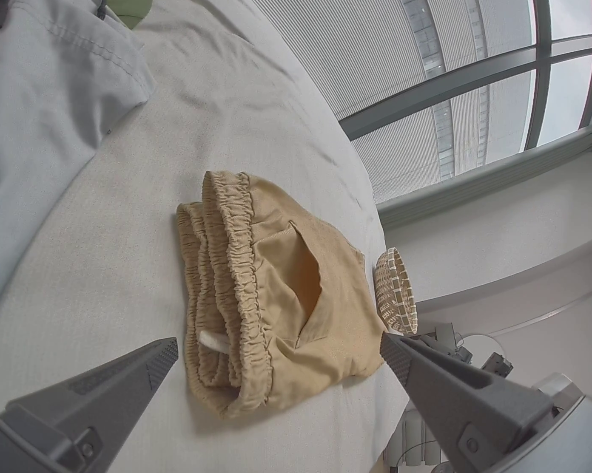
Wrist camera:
what is distance of the point at (251, 163) to the camera -> 248 millimeters
Where along the depth axis is the point at (272, 259), counting from the camera? -> 172 millimeters
Along the viewing direction, how far away is the point at (201, 125)? -> 188 millimeters
